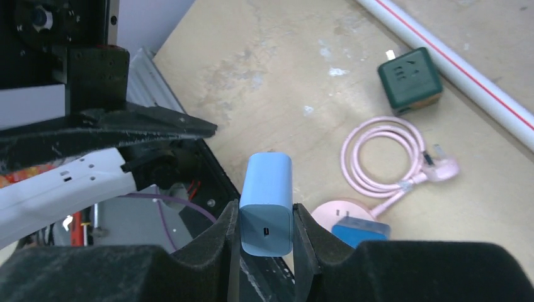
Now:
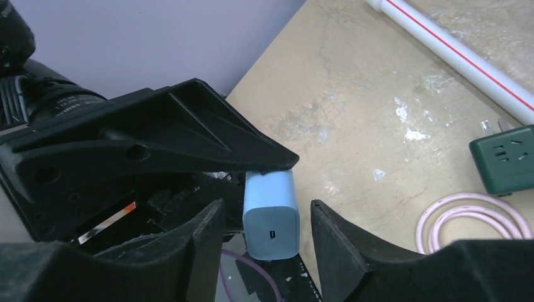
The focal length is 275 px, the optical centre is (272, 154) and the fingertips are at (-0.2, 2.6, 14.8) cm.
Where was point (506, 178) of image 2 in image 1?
[404, 93]
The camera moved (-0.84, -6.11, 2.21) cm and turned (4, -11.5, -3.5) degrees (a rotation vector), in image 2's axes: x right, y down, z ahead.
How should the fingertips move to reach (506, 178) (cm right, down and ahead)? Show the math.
Match in image 1: (404, 93)
Lens distortion: small
Without the rotation = (404, 93) rotated by (-4, 11.5, 3.5) degrees = (481, 117)
Disparity in y = 117 − 178 = -61 px
Pixels from centre = 117 − 154 = -37 px
Depth = (focal length × move down − pixels from centre × move ahead) / disparity = (275 × (-6.11) − (-37) × 2.21) / (-61) = (-1680.25 − (-81.77)) / (-61) = -1598.48 / (-61) = 26.2 cm
Right of the camera ≈ 22.7 cm
Down from the camera ≈ 2.4 cm
Offset = (right, down, depth) − fingertips = (22.7, 2.4, 26.2) − (-0.2, 2.6, 14.8) = (22.9, -0.2, 11.4) cm
Is that point where the fingertips would close? no
